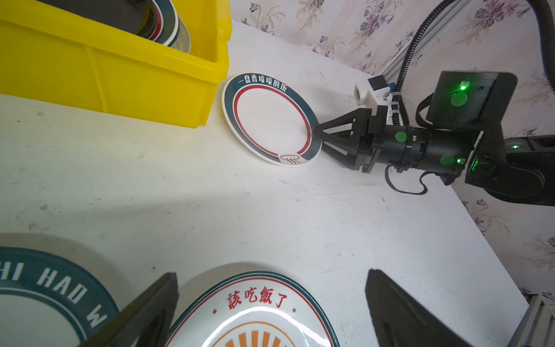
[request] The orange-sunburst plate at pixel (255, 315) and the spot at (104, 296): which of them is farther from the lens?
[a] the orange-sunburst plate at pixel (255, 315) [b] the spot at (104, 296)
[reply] a
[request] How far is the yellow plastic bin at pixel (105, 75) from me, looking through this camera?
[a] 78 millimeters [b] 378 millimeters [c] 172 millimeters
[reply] c
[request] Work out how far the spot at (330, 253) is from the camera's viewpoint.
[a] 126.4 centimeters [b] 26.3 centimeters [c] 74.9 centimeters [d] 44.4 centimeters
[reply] b
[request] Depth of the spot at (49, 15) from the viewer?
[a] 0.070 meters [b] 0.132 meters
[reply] b
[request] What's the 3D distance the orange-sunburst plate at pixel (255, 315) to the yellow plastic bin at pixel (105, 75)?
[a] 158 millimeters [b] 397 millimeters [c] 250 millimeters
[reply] c
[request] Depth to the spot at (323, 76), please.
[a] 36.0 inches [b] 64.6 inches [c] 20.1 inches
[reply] c
